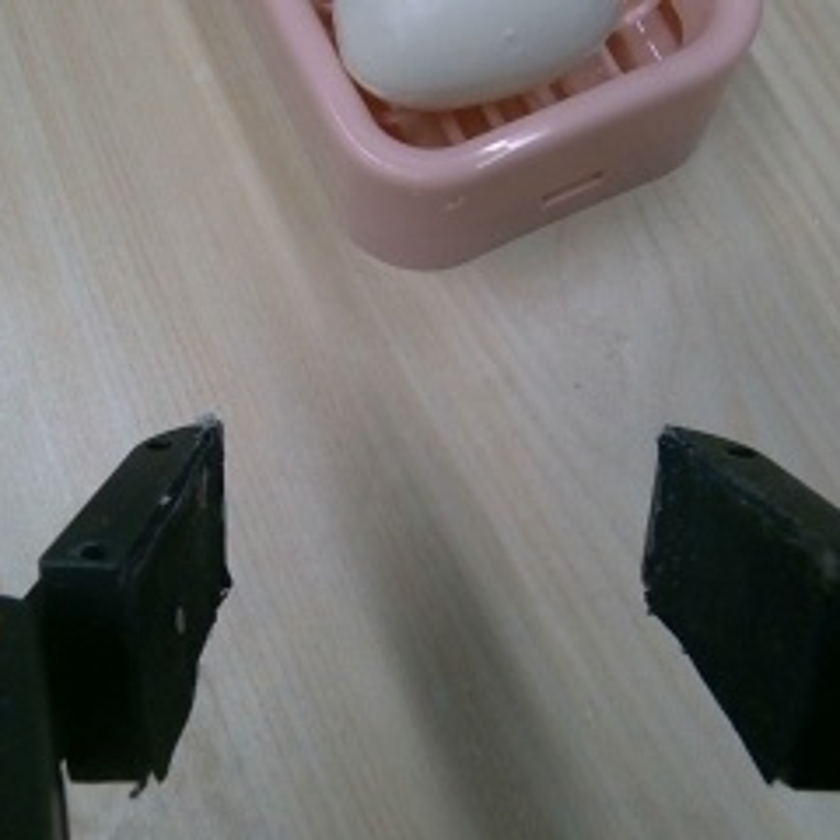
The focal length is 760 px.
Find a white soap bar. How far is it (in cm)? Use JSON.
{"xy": [439, 54], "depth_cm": 12.9}
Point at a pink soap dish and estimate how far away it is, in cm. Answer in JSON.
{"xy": [453, 180], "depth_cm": 13.3}
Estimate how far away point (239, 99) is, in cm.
17.3
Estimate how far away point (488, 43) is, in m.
0.128
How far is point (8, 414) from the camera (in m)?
0.162
